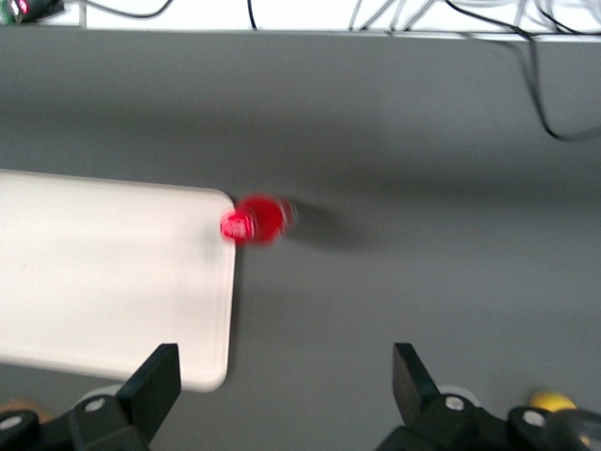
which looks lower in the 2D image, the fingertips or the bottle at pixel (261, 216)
The fingertips.
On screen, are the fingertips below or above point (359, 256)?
Below.
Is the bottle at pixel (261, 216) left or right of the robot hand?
Left.
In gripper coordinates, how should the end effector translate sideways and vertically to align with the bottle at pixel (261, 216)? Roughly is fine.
Left by 3 centimetres and up by 4 centimetres.
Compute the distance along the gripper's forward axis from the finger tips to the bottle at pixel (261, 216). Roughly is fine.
About 18 centimetres.
